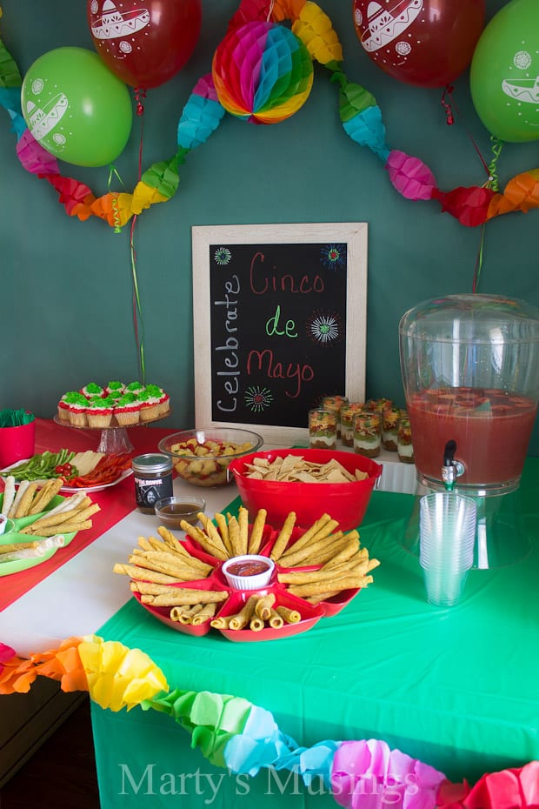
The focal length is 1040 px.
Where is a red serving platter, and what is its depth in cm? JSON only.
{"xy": [242, 595], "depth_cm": 160.5}
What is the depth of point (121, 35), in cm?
209.0
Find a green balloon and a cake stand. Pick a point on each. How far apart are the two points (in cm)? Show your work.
Green balloon: pixel (76, 107), depth ≈ 218.5 cm
Cake stand: pixel (113, 434), depth ≈ 231.4 cm
Offset in the image plane ≈ 69.3 cm
Depth offset = 231.4 - 218.5 = 12.9 cm
Total distance = √(offset in the image plane² + depth offset²) = √(69.3² + 12.9²) = 70.5 cm
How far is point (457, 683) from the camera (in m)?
1.49
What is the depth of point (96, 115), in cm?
221.4
